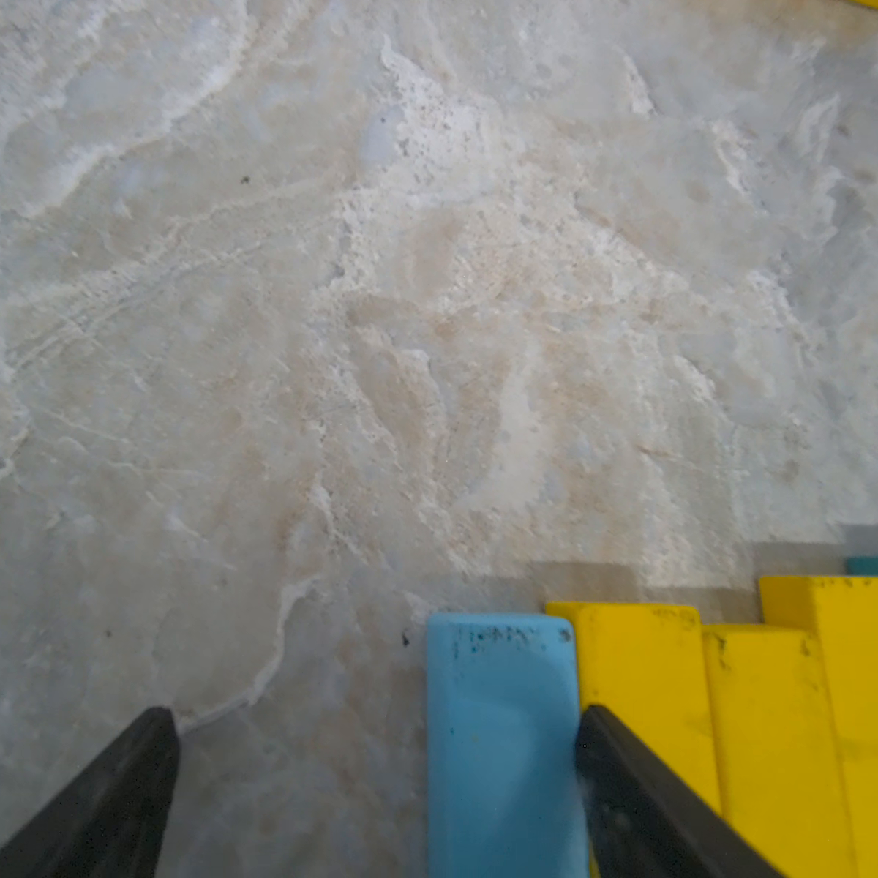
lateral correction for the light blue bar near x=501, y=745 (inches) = right: 1
